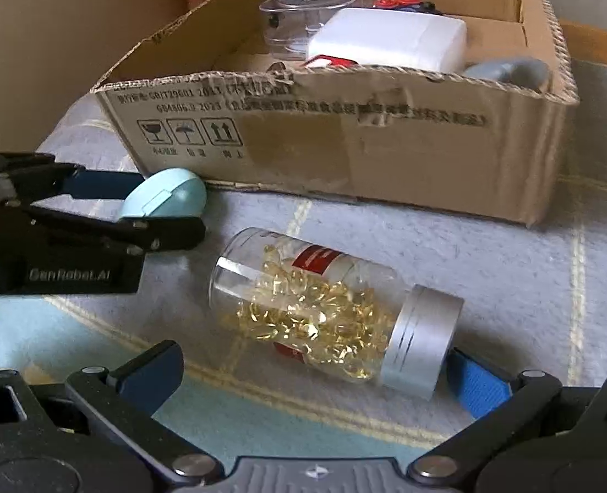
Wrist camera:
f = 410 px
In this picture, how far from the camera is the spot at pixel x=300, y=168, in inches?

8.2

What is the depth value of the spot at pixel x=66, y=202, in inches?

10.9

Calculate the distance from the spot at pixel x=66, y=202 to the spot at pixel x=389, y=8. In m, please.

0.289

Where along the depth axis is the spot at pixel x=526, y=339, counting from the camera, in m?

0.157

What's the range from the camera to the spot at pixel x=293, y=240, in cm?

16.6

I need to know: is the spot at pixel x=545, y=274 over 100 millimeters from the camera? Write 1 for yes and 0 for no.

1

